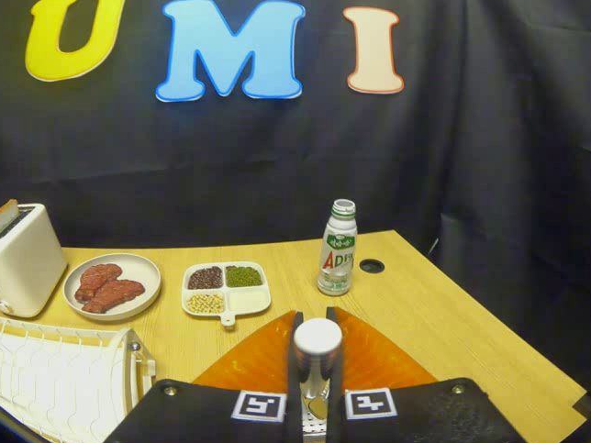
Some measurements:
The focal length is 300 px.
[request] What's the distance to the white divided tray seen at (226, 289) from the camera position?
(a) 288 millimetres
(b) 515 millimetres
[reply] (b) 515 millimetres
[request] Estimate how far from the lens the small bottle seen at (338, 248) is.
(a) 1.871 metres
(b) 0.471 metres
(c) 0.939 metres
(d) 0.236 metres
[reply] (b) 0.471 metres
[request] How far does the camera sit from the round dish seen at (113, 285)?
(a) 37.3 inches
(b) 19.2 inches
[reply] (b) 19.2 inches
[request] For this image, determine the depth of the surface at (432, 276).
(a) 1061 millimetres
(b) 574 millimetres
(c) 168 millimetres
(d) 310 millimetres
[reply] (b) 574 millimetres
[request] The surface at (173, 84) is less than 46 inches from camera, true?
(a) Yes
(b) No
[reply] (a) Yes
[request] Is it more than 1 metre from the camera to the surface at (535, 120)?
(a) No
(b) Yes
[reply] (a) No
